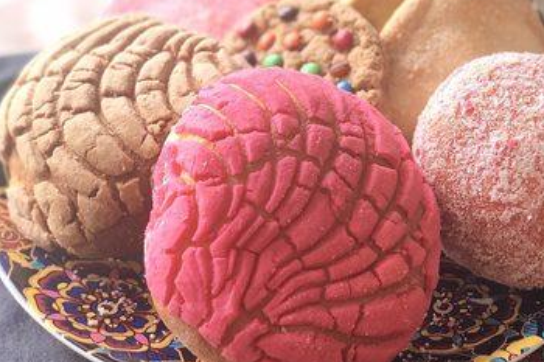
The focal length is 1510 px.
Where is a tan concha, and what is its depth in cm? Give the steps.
Position in the image: (100, 129)
Edge pixels: (31, 238), (165, 24)
Size in the image = sqrt((165 - 31)**2 + (238 - 24)**2) = 252 px
Actual size ~ 10.2 cm
Depth = focal length * actual size / size in the image = 1510 * 10.2 / 252 = 61.1 cm
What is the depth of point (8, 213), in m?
0.629
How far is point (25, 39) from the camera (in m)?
0.808
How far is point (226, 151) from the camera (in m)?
0.558
